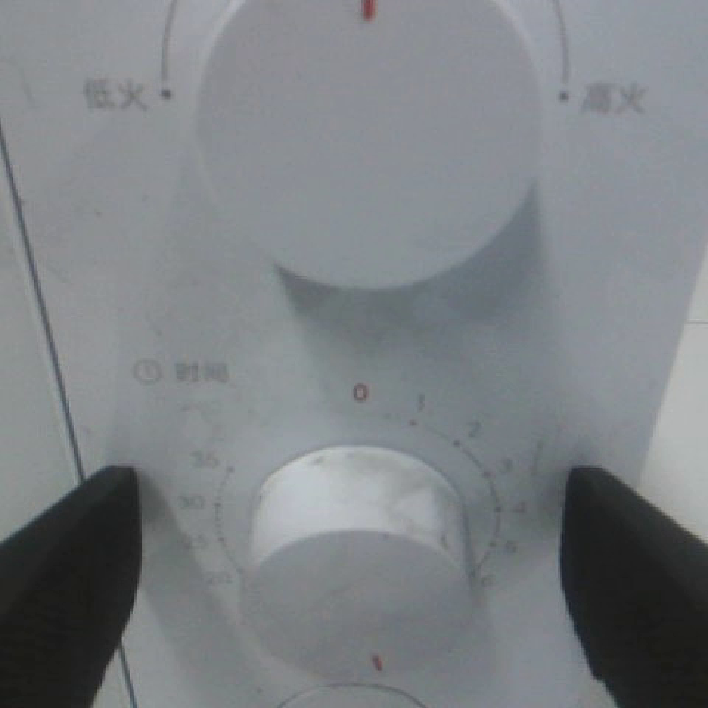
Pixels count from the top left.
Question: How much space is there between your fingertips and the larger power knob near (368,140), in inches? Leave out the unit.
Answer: 2.6

